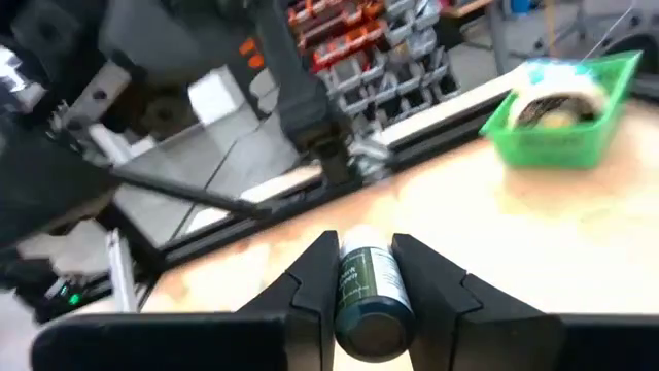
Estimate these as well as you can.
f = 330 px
A string stretched from the spot at (470, 299) to the spot at (449, 343) would measure 0.4 in.
Along the camera's viewing axis, the spot at (416, 134) is 21.0 in out.
The camera sees the spot at (371, 20) at a depth of 73.3 in.
Given the spot at (449, 343) and the spot at (213, 100), the farther one from the lens is the spot at (213, 100).
In the real scene, the spot at (149, 85) and the spot at (371, 20) are separated by 76.6 in, point to point.
Of the spot at (470, 299) and the spot at (149, 85), nearest the camera position is the spot at (470, 299).
